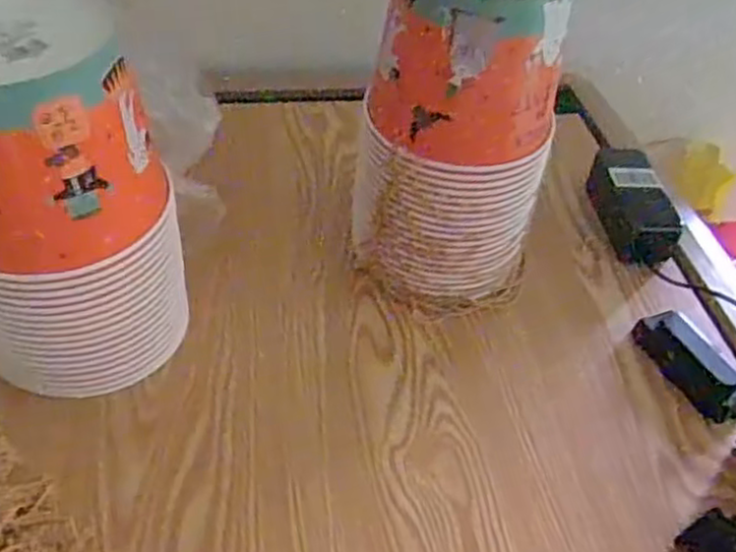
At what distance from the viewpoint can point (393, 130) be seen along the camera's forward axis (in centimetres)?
57.5

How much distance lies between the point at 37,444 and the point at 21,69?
0.888 ft

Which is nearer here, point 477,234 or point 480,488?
point 480,488

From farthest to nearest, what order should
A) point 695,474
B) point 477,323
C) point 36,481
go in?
point 477,323
point 695,474
point 36,481

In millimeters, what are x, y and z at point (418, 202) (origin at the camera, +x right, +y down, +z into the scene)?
(41, -60, 598)

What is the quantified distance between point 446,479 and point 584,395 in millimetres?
148

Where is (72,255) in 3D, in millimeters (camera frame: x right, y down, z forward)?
(-192, -14, 479)

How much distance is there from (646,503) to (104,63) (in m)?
0.485

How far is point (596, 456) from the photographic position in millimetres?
573

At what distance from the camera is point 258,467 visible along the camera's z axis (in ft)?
1.786

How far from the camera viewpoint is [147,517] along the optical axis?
0.510 metres

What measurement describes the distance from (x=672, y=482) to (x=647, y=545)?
0.203ft

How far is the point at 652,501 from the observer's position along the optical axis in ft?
1.818

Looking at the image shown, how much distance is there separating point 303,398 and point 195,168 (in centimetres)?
29.6

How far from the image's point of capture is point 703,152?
1.181m

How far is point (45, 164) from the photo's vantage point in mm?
432

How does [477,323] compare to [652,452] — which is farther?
[477,323]

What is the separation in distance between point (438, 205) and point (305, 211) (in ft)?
0.633

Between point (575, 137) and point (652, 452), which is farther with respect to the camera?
point (575, 137)

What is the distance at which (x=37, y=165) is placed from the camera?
0.432m

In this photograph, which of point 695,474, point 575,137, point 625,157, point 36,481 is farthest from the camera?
point 575,137

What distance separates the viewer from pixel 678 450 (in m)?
0.584

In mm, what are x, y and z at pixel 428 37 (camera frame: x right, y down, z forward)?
(43, -169, 519)
